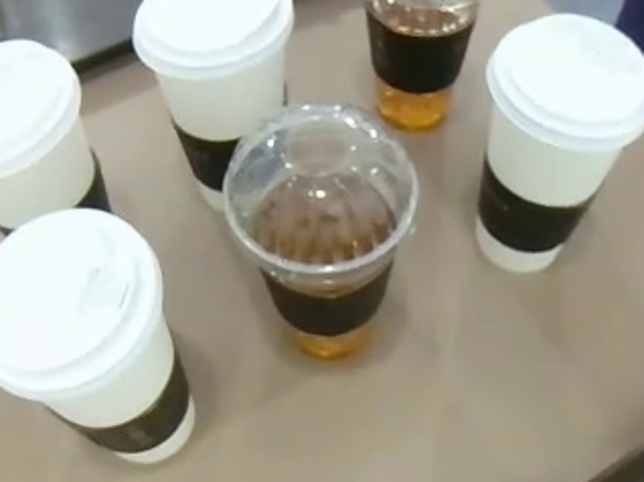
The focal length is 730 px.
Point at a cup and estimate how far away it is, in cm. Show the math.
Position in the image: (318, 189)
Edge pixels: (258, 266), (416, 175)
Apparent size = sqrt((416 - 258)**2 + (266 - 175)**2) = 182 px
True size ~ 8.3 cm
Depth = focal length * true size / apparent size = 730 * 8.3 / 182 = 33.3 cm
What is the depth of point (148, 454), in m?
0.401
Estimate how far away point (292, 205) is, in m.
0.308
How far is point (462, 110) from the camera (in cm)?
56.1
